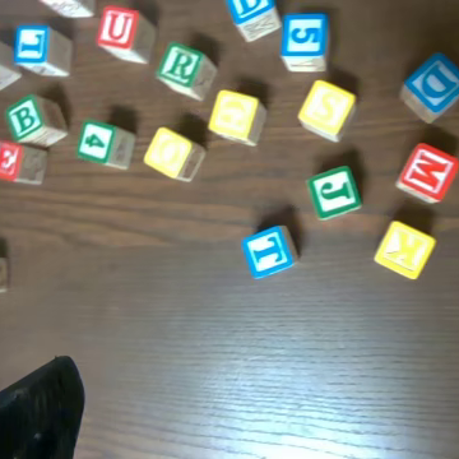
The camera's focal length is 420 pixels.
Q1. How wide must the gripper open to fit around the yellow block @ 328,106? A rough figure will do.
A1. 1 inch

